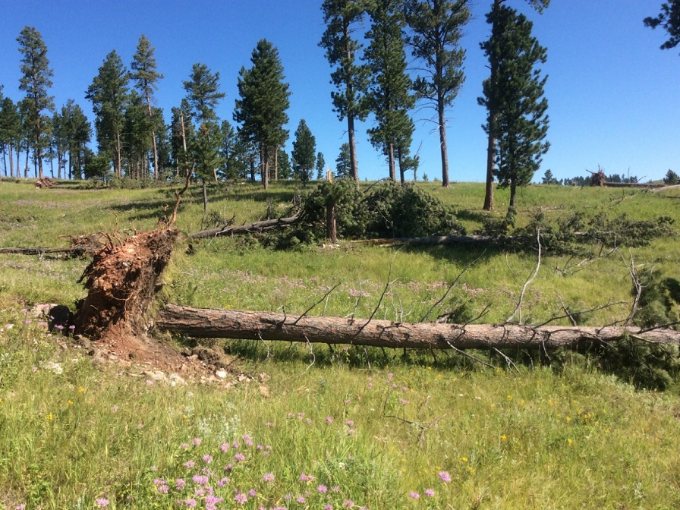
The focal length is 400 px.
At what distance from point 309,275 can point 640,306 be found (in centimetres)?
817

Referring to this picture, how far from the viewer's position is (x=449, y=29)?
3046cm

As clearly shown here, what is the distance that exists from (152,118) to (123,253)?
2265 inches

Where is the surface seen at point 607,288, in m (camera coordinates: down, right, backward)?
(0.93, 7.55, -11.35)

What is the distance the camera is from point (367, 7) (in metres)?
28.2

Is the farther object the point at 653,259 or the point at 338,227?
the point at 338,227

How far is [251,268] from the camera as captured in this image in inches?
501

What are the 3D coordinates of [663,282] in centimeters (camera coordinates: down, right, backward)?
(49, 572, -710)

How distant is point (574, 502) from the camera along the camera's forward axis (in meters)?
3.17

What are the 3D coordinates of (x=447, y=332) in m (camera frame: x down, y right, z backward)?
(1.19, 1.65, -6.19)

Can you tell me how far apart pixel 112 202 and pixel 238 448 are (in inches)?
1404

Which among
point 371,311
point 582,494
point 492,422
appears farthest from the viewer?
point 371,311

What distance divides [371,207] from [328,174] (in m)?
2.58

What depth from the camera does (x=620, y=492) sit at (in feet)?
11.0

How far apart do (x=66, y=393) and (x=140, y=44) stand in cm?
6124

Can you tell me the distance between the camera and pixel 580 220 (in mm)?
15706

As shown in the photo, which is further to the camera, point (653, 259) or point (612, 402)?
point (653, 259)

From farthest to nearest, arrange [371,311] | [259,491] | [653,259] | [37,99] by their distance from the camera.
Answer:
[37,99] > [653,259] > [371,311] > [259,491]

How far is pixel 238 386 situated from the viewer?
16.0ft

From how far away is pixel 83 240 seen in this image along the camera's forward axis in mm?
13039

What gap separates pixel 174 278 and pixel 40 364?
2.12m

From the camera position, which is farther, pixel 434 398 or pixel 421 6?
pixel 421 6

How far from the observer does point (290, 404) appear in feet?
13.7
